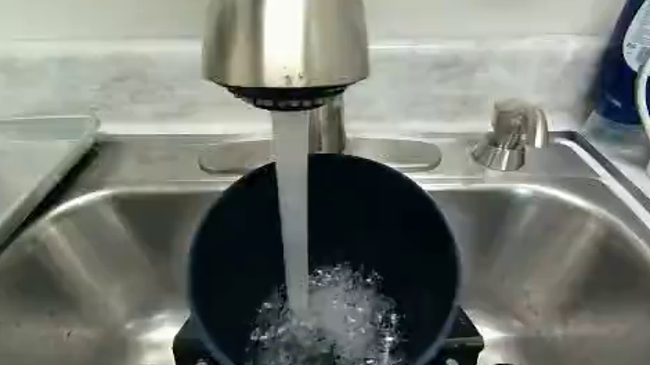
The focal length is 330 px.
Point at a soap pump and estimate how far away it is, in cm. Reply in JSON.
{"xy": [508, 134], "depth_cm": 33.1}
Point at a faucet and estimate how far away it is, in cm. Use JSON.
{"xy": [289, 2], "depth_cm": 8.7}
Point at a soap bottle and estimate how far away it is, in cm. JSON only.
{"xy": [649, 28], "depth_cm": 31.4}
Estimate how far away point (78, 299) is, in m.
0.335
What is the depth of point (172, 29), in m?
0.371
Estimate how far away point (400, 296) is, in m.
0.156
